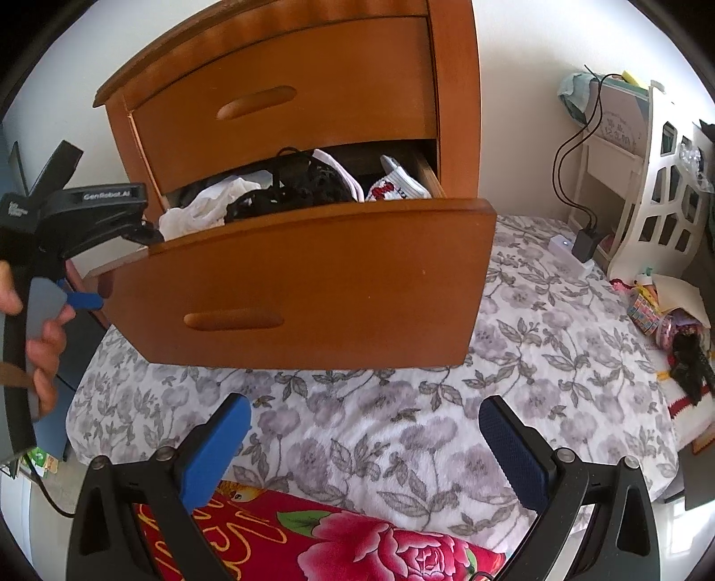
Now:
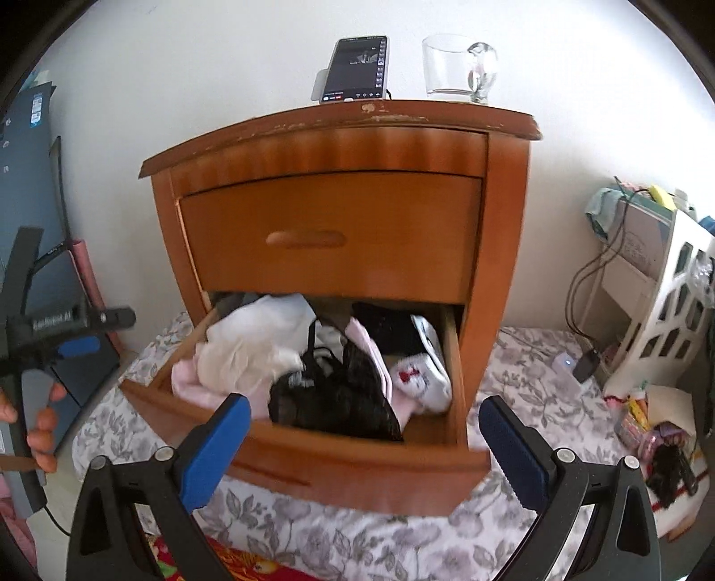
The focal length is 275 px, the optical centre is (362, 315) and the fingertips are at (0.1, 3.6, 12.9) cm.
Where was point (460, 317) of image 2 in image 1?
[434, 156]
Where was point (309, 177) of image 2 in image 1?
[253, 46]
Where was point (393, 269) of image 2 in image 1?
[349, 109]
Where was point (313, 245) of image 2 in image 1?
[264, 105]
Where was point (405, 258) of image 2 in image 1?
[360, 96]
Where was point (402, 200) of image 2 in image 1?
[348, 42]
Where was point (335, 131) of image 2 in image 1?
[274, 3]
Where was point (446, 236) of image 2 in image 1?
[399, 68]
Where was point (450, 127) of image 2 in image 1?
out of view
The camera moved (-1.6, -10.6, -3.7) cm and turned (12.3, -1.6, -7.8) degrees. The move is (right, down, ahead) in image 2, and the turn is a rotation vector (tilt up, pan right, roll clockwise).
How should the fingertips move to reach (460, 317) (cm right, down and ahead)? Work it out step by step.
In image 1: (434, 156)
Lens distortion: too large to triangulate
Estimated depth ≈ 34.0 cm
Right of the camera ≈ 12.7 cm
Down from the camera ≈ 0.3 cm
Offset = (right, down, depth) - fingertips = (12.7, 0.3, 34.0) - (0.1, 3.6, 12.9) = (12.6, -3.3, 21.1) cm
If I closed now, would that point be between the fingertips? no
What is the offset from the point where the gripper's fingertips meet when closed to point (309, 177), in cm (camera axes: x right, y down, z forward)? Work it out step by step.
In image 1: (253, 46)
Lens distortion: too large to triangulate
Estimated depth ≈ 25.6 cm
Right of the camera ≈ -5.5 cm
Down from the camera ≈ -14.3 cm
Offset = (right, down, depth) - fingertips = (-5.5, -14.3, 25.6) - (0.1, 3.6, 12.9) = (-5.6, -17.9, 12.7) cm
If I closed now, would that point be between the fingertips? no
